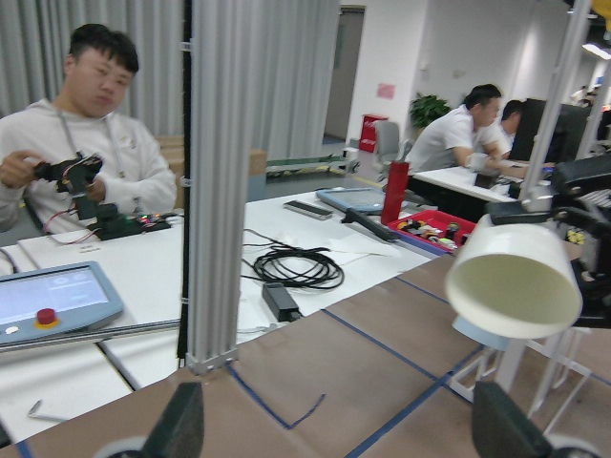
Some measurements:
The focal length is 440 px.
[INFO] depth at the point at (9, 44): 2.71 metres
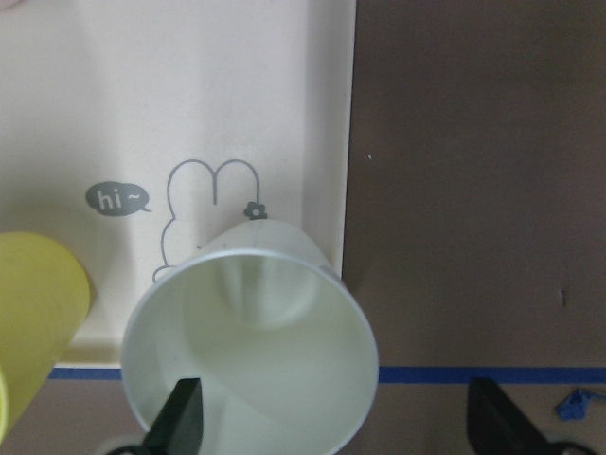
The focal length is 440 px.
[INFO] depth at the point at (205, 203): 0.20 metres
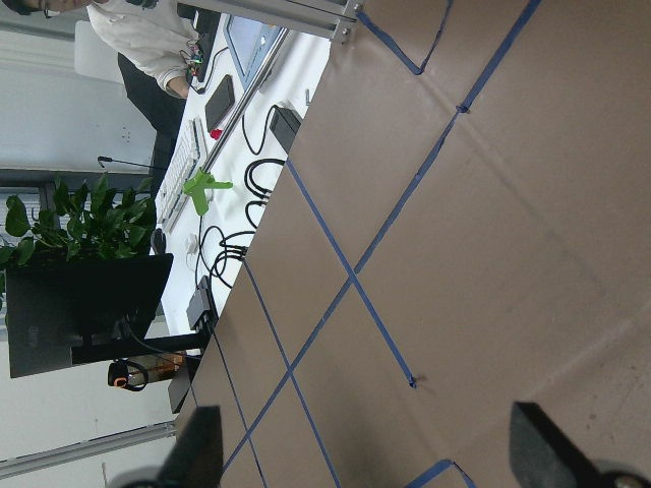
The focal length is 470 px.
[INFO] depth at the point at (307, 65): 0.81 metres
